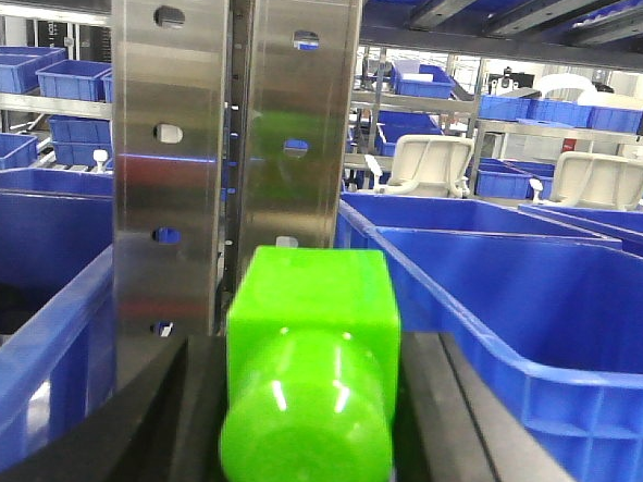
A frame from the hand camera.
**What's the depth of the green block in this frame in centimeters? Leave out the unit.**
10.7

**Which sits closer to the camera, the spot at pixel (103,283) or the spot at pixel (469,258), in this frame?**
spot at pixel (103,283)

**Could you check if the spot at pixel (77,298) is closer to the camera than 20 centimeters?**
no

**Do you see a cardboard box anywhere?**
no

